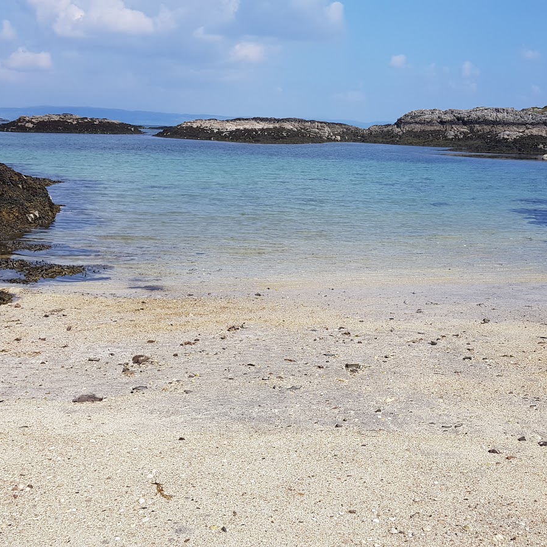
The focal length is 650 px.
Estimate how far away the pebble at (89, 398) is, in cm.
574.6
